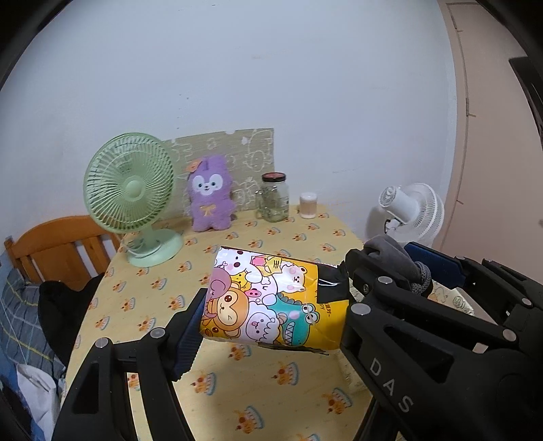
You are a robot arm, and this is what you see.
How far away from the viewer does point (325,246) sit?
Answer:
52.0 cm from the camera.
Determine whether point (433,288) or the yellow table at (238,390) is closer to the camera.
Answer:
The yellow table at (238,390), I think.
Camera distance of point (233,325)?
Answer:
Around 8.9 cm.
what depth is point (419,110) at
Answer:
Approximately 65.7 cm.
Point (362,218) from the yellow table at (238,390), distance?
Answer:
Approximately 84.1 cm.
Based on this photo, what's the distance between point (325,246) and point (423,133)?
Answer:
Around 81.9 cm, point to point.
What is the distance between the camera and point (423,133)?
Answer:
Looks like 72.3 cm.
